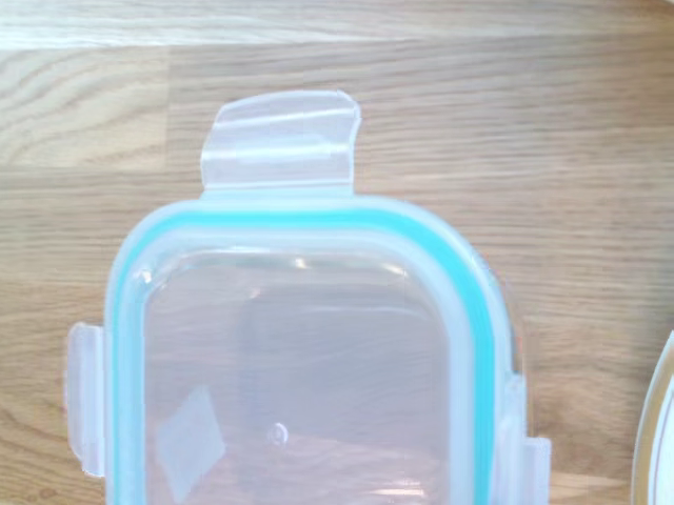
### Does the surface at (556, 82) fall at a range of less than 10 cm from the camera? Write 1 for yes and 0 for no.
0

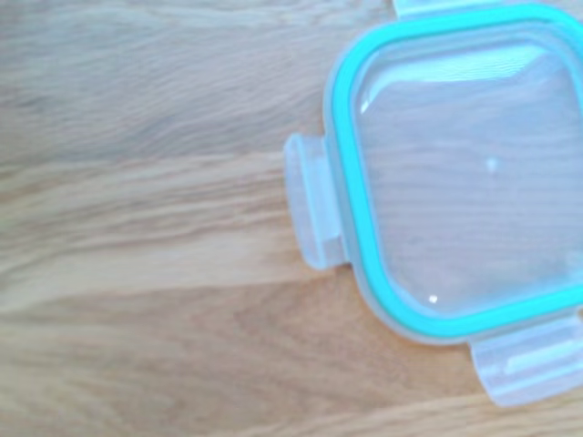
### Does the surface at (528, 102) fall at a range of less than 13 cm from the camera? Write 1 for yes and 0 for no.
0

